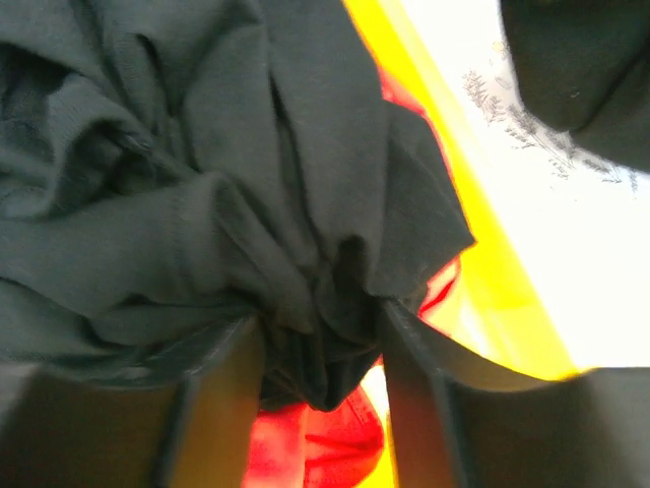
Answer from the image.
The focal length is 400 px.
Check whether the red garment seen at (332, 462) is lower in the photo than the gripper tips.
yes
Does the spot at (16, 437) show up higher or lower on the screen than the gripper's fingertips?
lower
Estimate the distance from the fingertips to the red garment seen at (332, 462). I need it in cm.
9.6
